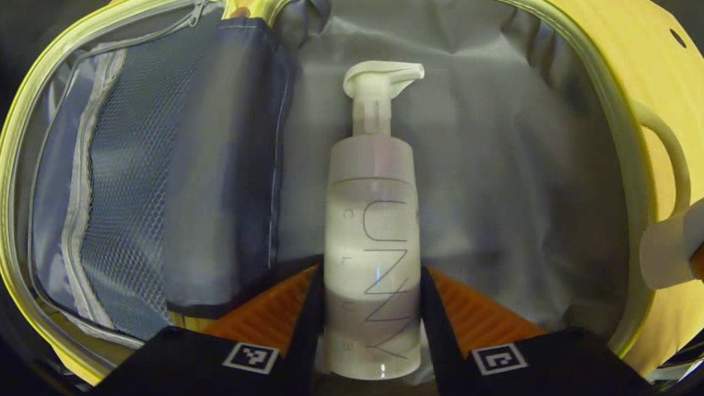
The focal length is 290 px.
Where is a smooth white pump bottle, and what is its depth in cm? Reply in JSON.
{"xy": [370, 208], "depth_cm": 12.3}
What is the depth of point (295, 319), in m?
0.09
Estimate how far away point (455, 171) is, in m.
0.18
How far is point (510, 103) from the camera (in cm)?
19.4
